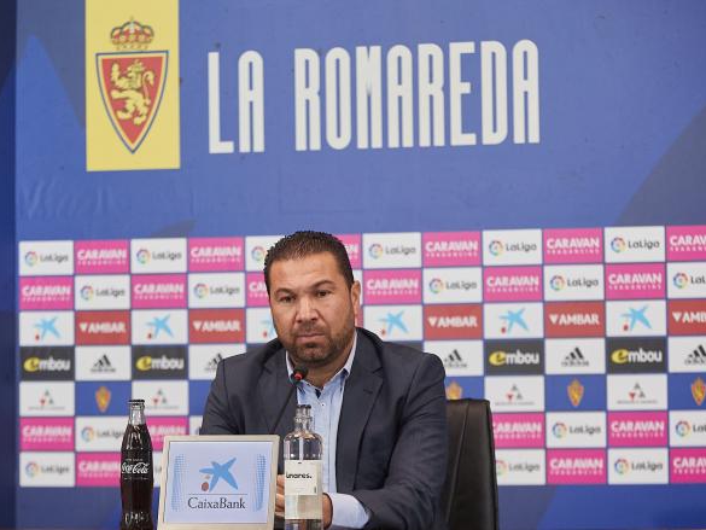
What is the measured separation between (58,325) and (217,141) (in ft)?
3.00

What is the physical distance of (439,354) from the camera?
721cm

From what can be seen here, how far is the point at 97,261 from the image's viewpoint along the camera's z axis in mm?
7504

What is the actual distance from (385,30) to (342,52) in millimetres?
179

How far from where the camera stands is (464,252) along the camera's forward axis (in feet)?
23.7

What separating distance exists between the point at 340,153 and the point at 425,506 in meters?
3.46

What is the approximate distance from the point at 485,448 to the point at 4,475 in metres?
3.33

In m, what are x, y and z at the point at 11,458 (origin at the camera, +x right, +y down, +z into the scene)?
(-1.29, 0.73, 7.52)

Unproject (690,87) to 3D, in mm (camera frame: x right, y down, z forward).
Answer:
(1207, -634, 7121)

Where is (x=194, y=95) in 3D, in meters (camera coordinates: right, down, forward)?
(-0.59, -0.63, 7.44)

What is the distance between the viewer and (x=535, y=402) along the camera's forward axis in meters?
7.13

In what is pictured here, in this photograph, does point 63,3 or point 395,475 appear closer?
point 395,475

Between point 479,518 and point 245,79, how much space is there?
3215mm

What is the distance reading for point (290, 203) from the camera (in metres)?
7.40

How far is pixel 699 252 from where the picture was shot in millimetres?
7053

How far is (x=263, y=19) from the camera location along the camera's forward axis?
7.44 meters

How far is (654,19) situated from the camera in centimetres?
716

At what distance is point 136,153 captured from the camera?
750 centimetres

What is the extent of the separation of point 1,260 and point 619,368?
7.75 ft

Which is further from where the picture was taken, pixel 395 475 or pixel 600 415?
pixel 600 415
